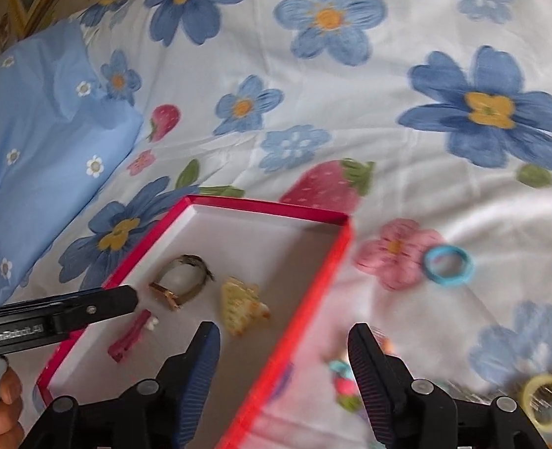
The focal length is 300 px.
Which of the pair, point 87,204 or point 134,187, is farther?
point 87,204

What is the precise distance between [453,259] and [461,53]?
372mm

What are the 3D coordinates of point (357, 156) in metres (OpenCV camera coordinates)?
(0.104, -0.088, 0.377)

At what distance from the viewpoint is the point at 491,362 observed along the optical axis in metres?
0.150

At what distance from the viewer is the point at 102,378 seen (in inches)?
8.93

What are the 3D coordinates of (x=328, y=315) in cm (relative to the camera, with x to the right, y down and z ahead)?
(4.0, 7.0, 22.4)

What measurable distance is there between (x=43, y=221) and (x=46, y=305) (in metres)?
0.579

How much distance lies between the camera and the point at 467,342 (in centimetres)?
16.8

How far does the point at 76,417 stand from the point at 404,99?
1.699 ft

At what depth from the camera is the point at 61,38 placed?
2.110 ft

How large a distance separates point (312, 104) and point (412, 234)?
0.325m

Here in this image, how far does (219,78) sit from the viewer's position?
56.0 cm

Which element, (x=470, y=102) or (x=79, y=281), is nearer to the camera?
(x=470, y=102)

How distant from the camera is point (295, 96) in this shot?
20.00 inches

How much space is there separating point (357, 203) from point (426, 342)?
174 millimetres

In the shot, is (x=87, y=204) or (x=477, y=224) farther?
(x=87, y=204)

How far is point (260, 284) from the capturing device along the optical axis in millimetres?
259

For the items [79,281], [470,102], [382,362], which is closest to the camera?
[382,362]

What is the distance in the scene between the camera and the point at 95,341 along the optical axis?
0.871 feet

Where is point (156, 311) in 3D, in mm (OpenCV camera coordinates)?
(-118, 84, 273)

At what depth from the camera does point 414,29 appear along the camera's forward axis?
1.254ft

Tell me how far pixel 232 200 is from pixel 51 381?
284 mm

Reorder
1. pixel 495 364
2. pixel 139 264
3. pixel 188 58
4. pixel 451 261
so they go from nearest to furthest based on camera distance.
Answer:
pixel 495 364
pixel 451 261
pixel 139 264
pixel 188 58
